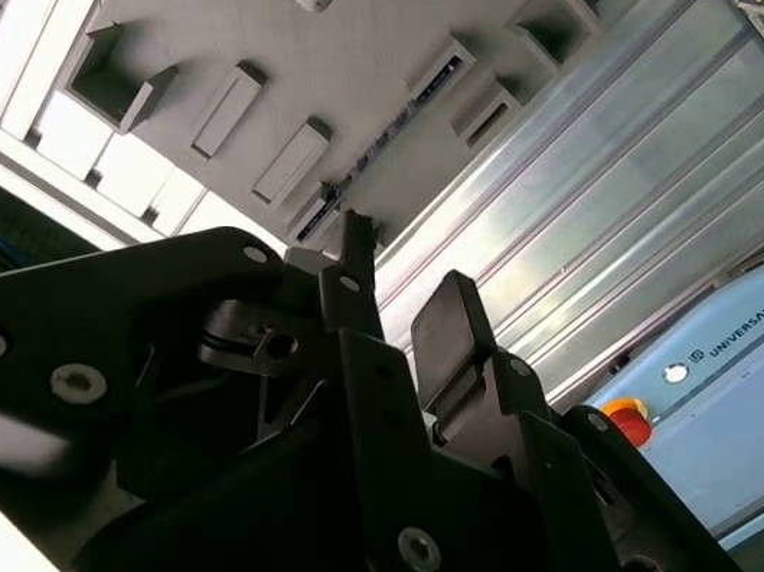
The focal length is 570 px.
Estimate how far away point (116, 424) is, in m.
0.067
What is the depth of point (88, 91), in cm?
29.4
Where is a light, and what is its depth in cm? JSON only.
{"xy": [675, 372], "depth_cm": 38.9}
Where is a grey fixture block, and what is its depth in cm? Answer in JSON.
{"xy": [242, 84], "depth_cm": 30.9}
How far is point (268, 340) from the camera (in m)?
0.105
